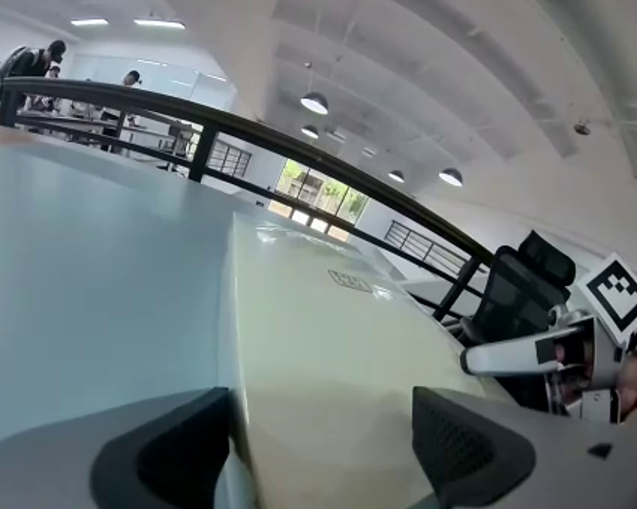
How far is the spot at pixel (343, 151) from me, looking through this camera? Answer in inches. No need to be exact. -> 251 inches
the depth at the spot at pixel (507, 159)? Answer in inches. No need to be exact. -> 152 inches
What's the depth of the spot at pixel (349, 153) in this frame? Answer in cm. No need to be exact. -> 637 centimeters
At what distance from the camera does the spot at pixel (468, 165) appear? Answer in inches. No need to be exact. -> 193 inches
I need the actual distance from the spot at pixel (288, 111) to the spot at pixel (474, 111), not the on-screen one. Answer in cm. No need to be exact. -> 452 centimeters
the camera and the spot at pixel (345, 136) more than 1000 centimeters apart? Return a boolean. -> false
